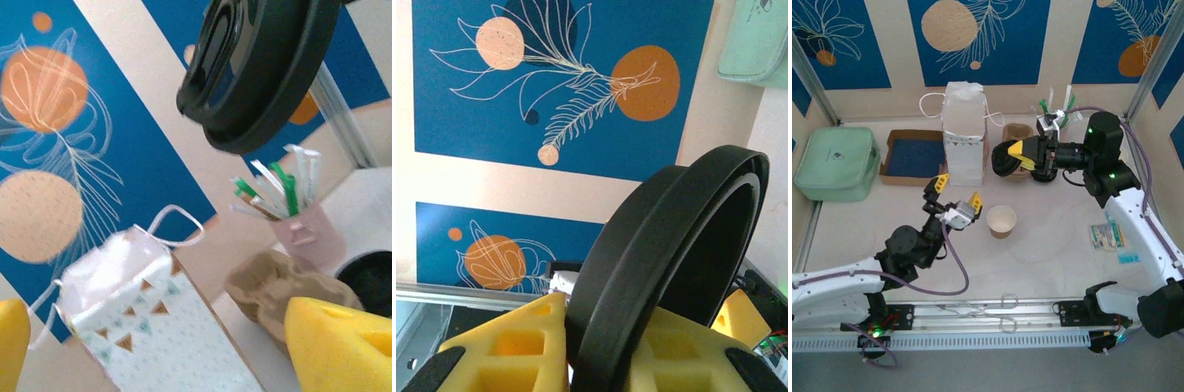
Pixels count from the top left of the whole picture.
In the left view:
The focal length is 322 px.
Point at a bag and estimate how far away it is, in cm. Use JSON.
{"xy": [143, 310], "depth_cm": 29.2}
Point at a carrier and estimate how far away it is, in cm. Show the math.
Pixel: (281, 286)
Endpoints: (261, 326), (315, 272)
Apparent span = sqrt((315 - 261)**2 + (326 - 272)**2) = 76 px
Physical span ~ 10.4 cm
Distance = focal length * physical span / apparent span = 322 * 10.4 / 76 = 44.1 cm
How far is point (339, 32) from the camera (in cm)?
67.8
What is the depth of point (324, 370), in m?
0.074
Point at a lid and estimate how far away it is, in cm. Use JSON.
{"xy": [261, 68], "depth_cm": 10.9}
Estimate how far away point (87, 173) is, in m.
0.630
